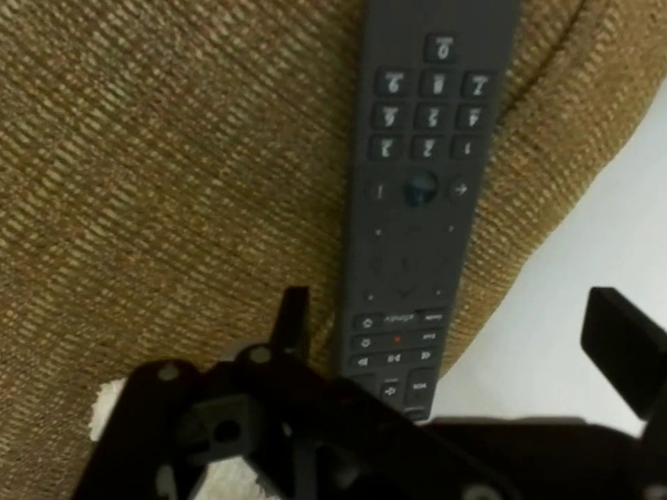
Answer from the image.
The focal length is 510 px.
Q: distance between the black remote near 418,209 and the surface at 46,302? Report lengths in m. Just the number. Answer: 0.134
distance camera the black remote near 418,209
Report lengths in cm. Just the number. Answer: 17.1
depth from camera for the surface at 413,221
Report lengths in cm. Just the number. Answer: 17.3
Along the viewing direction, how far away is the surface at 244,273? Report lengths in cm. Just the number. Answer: 19.0
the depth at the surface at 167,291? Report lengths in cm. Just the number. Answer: 18.5
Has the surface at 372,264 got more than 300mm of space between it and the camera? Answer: No
